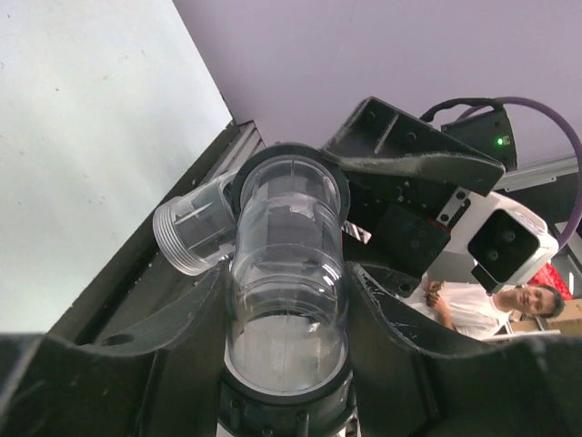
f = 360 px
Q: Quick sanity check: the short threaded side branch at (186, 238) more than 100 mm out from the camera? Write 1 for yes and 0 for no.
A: 1
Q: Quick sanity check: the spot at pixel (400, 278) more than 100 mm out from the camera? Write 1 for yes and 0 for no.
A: 1
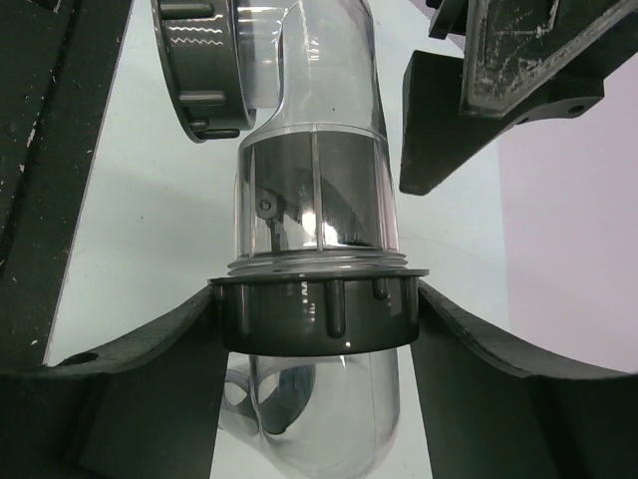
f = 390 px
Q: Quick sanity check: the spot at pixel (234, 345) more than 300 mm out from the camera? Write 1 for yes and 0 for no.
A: 0
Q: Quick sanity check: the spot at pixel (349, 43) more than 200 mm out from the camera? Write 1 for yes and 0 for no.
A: 0
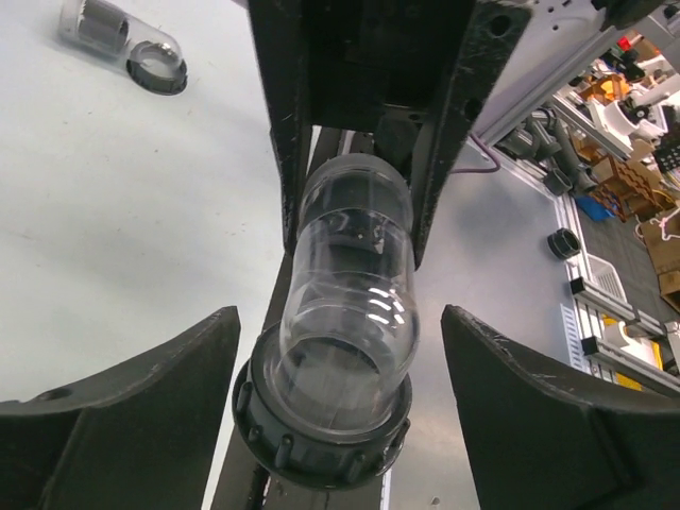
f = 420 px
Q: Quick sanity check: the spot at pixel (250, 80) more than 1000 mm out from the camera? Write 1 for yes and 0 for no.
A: 0
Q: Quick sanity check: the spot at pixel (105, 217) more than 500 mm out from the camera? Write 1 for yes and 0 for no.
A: 0
